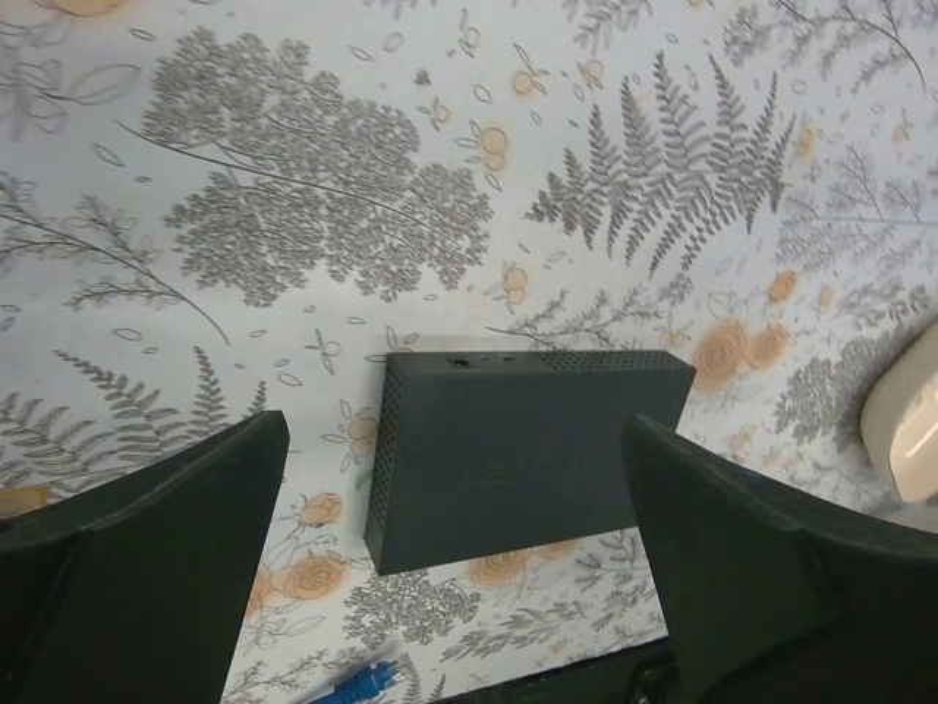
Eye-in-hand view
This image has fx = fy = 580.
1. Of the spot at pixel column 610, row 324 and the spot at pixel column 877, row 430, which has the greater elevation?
the spot at pixel column 877, row 430
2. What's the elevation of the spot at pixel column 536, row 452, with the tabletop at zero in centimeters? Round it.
3 cm
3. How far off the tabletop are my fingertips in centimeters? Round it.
10 cm
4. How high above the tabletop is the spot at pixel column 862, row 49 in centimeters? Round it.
0 cm
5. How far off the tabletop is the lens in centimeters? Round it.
21 cm
